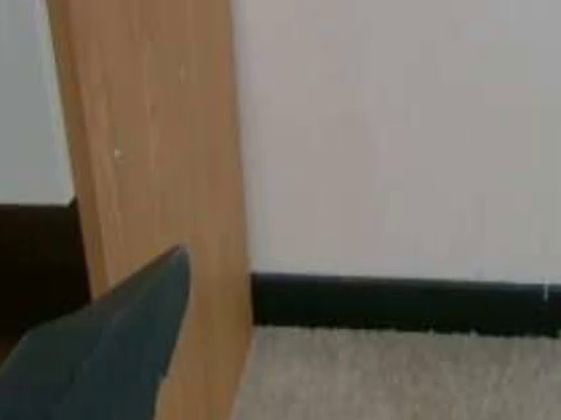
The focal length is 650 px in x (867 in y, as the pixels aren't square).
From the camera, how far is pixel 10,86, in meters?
0.421 meters, roughly.
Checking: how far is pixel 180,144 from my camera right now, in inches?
That's 23.1 inches.
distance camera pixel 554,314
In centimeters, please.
Its depth is about 79.3 centimeters.
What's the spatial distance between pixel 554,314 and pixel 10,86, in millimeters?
Around 652 millimeters.
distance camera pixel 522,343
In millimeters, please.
About 748 millimeters from the camera.
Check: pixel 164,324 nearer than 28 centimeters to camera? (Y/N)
Y
